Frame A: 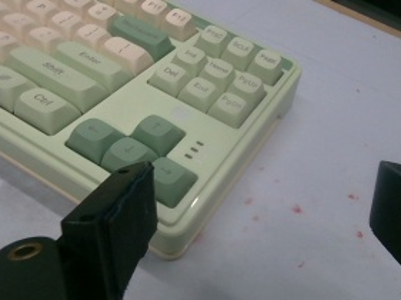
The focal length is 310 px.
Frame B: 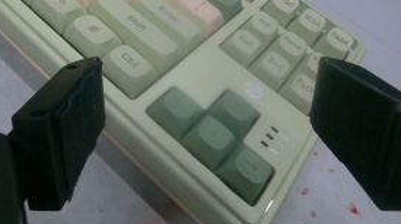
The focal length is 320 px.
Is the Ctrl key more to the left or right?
left
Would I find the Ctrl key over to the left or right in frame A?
left
